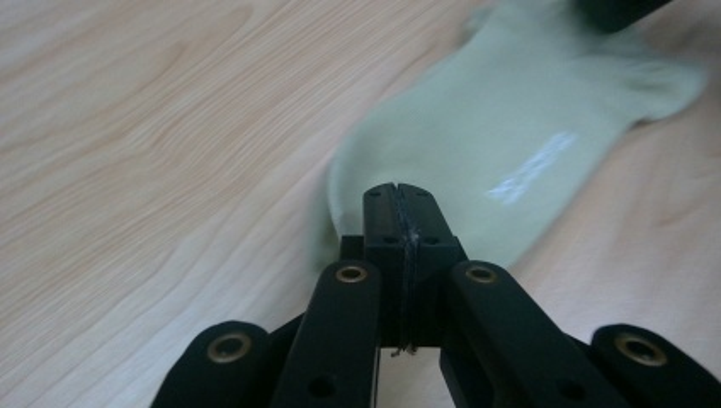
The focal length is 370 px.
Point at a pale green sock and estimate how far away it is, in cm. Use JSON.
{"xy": [497, 135], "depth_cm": 15.7}
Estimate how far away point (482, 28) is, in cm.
18.1
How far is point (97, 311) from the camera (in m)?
0.130
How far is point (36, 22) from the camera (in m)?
0.201
